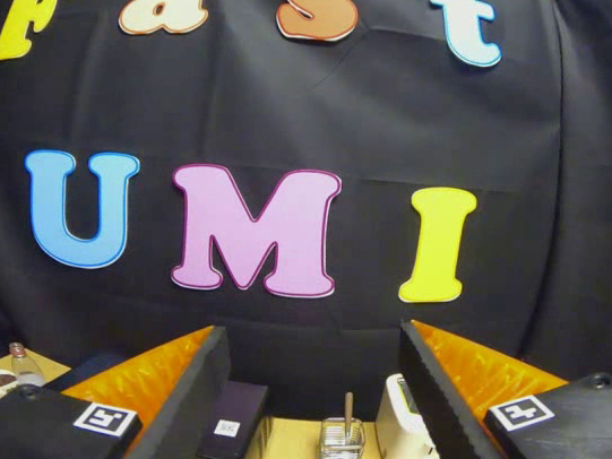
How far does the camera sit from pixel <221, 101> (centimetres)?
71.6
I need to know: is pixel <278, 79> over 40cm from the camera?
Yes.
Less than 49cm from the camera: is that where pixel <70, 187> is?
No.
